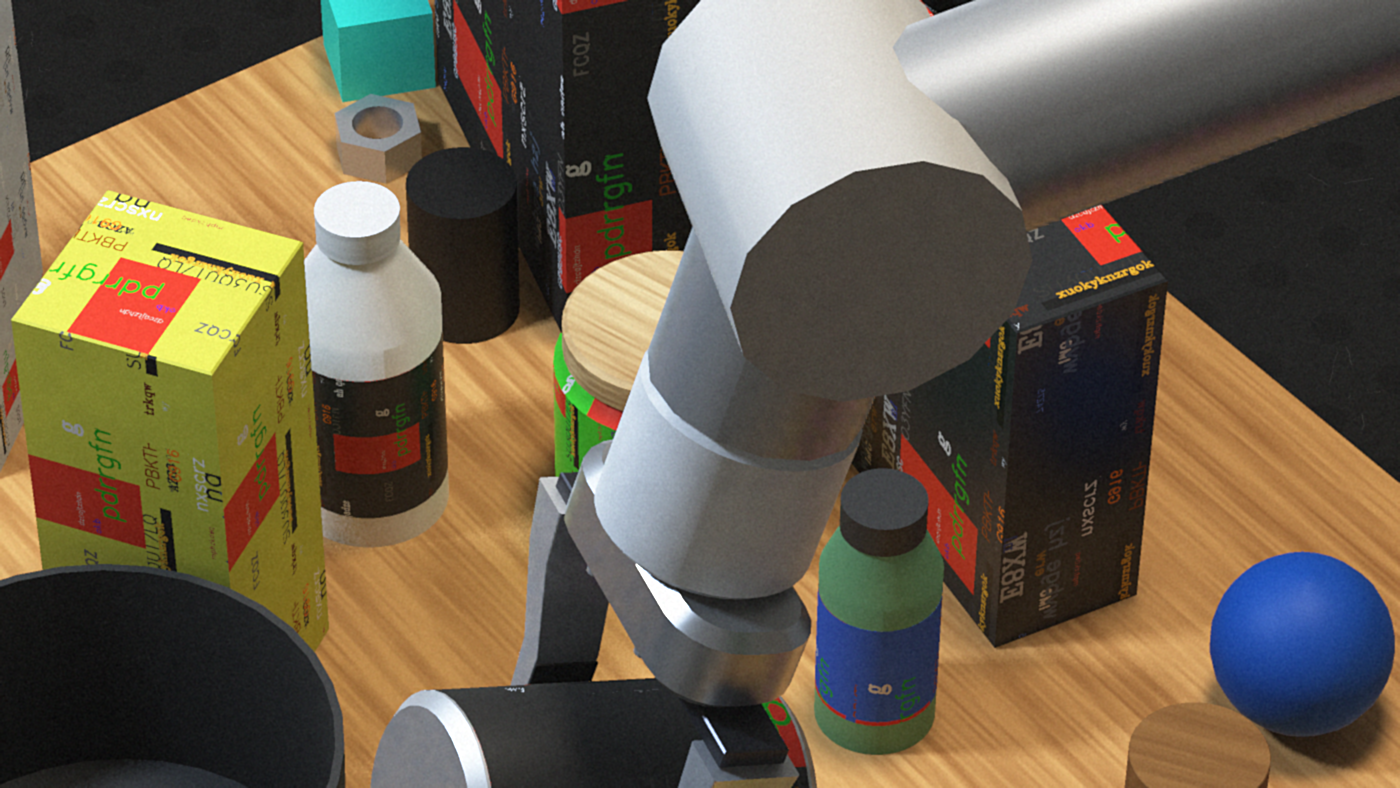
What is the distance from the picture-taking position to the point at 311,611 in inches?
65.81

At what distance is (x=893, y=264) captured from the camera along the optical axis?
1.179 metres

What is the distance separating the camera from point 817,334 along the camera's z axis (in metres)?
1.188

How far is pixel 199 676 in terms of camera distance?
5.277ft

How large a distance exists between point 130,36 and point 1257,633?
153.8cm

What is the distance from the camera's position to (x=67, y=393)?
1553 millimetres

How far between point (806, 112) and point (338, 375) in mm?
523

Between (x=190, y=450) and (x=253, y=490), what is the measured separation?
1.66 inches

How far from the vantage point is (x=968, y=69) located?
3.886 feet

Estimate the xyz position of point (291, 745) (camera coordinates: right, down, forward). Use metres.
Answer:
(-0.139, 0.120, 1.597)

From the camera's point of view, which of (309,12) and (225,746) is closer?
(225,746)

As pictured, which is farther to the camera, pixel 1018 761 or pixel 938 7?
pixel 938 7

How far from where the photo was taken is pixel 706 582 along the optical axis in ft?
4.100

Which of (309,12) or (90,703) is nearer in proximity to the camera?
(90,703)

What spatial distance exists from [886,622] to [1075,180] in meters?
0.438

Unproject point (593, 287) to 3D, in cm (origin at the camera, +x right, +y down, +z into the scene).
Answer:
(-3.8, -3.8, 169.0)

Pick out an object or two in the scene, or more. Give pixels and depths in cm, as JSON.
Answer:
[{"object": "ball", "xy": [1302, 644], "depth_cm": 161.6}, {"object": "nut", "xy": [378, 138], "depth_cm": 189.9}]

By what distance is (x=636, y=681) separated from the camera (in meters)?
1.337
